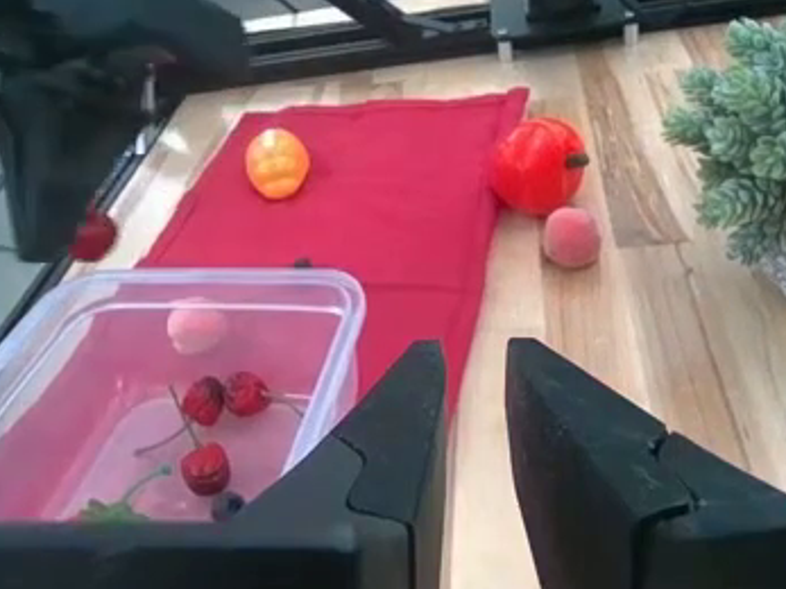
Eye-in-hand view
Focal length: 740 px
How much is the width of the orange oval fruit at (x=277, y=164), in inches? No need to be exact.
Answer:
~2 in
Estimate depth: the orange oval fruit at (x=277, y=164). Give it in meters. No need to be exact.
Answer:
~0.51 m
